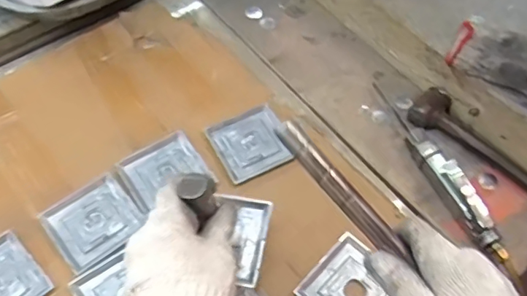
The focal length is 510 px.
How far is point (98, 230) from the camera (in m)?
0.56
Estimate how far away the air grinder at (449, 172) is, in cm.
58.6
